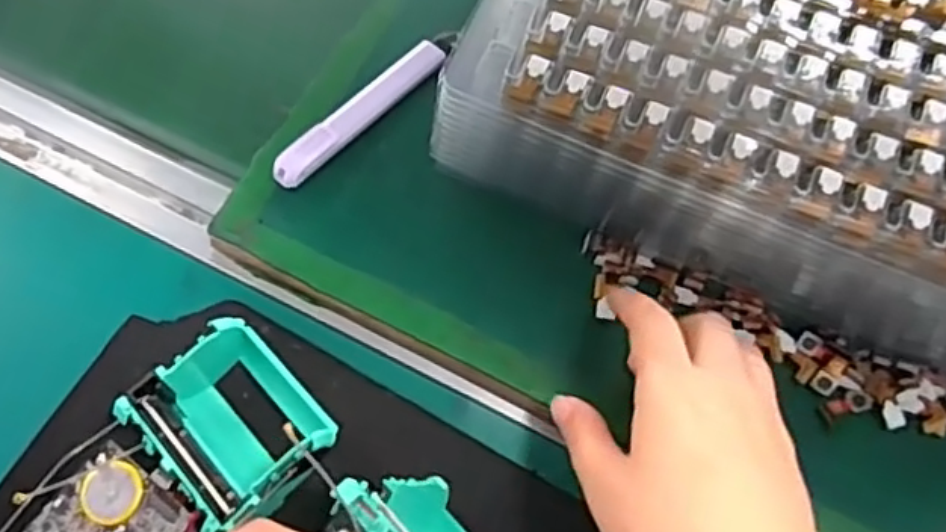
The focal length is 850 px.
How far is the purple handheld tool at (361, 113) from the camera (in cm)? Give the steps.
Opposite edges: (274, 183), (448, 38)
Real size across the view: about 11.1 cm
Apparent size = sqrt((448 - 274)^2 + (183 - 38)^2) = 226 px
Depth = focal length * real size / apparent size = 850 * 11.1 / 226 = 41.7 cm
